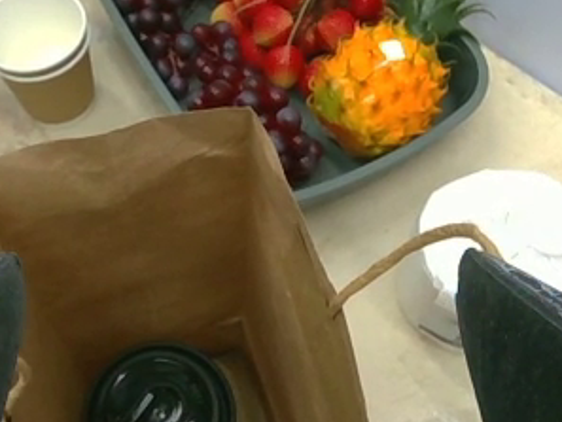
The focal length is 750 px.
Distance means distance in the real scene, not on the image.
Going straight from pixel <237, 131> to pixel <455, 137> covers 39.1 cm.
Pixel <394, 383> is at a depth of 56.3 cm.
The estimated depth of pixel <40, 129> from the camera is 65.8 cm.
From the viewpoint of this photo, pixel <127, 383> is 42.7 cm away.
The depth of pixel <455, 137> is 66.4 cm.
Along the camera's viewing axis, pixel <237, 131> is 31.4 cm out.
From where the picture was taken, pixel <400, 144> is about 59.1 cm away.
